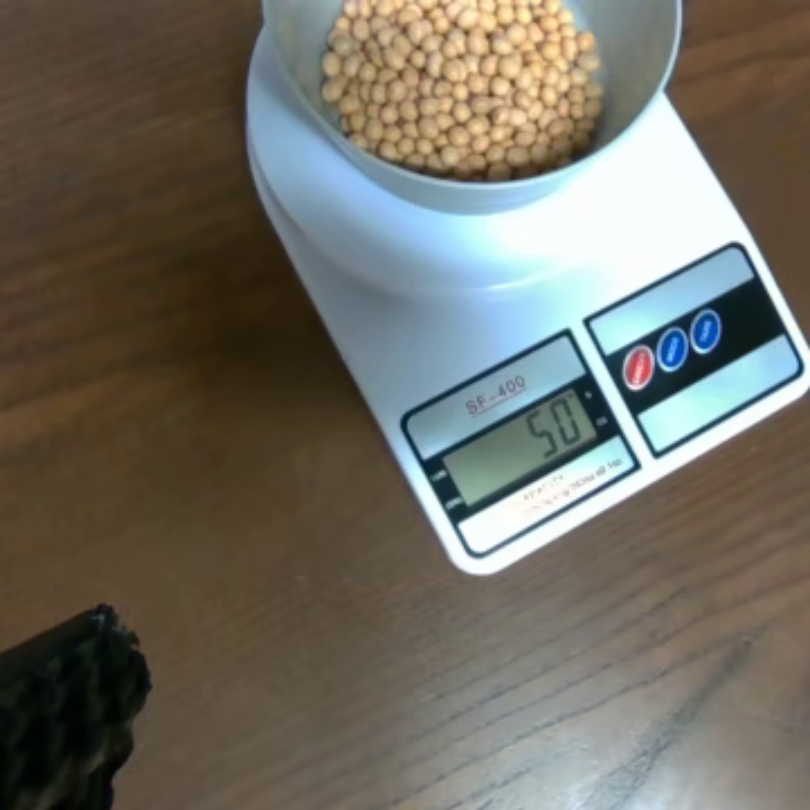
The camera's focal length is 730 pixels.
Relative to the camera, the scale at x=568, y=338 sits at a depth of 0.256 m.
A grasp on the display at x=543, y=437 requires a jaw opening of about 0.019 m.
Tip to tip, the display at x=543, y=437 measures about 0.051 m.
The segment joining the display at x=543, y=437 and the scale at x=568, y=338 has a length of 0.036 m.
